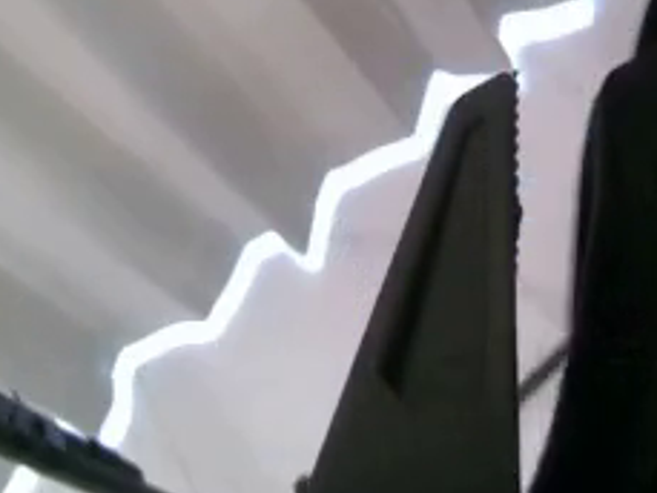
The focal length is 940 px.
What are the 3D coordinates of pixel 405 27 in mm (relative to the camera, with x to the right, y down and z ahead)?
(120, -337, 1413)

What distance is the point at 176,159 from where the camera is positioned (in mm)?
1375

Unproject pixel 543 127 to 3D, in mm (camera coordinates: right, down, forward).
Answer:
(321, -176, 1356)

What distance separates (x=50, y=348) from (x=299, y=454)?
42.1 cm

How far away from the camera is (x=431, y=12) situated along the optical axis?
1.405 metres

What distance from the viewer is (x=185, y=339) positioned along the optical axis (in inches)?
58.33

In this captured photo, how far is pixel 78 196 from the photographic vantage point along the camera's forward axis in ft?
4.410

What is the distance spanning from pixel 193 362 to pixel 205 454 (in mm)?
145

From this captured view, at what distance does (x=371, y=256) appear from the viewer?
139.6 centimetres

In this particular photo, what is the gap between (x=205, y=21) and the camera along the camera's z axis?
127.0cm

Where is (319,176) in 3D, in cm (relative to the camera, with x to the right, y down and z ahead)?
(-0.9, -11.2, 149.6)

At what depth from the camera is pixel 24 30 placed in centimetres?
117.3

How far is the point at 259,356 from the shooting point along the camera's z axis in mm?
1401

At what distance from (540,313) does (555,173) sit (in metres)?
0.220

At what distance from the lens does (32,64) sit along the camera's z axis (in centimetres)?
120.7

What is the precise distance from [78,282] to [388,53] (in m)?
0.562

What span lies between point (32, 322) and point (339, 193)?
1.553ft

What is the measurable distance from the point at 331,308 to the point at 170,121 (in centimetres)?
34.8
